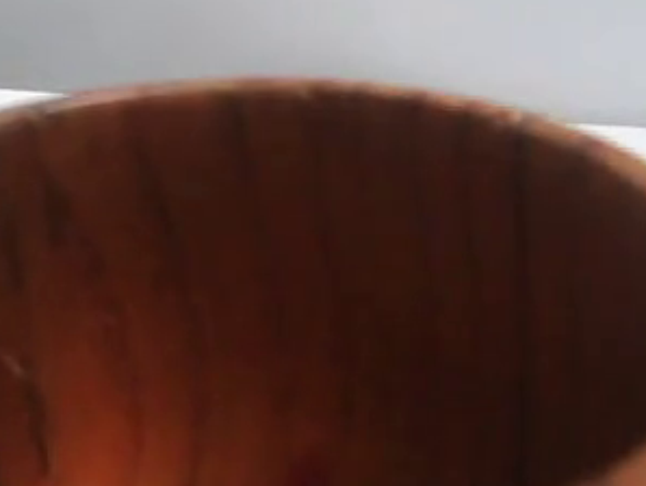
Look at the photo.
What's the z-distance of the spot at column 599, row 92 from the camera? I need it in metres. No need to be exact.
roughly 0.34 m

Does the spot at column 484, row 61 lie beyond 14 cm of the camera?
yes

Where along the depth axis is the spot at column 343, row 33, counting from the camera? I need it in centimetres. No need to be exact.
roughly 36 cm

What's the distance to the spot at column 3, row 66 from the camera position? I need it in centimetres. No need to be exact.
roughly 41 cm

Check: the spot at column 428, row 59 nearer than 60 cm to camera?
yes

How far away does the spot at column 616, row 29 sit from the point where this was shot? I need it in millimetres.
roughly 336 mm

